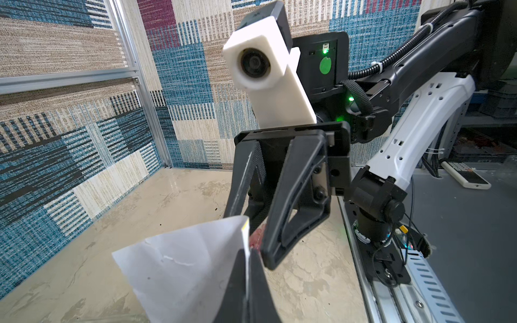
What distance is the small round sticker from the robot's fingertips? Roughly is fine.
Roughly 0.20 metres.
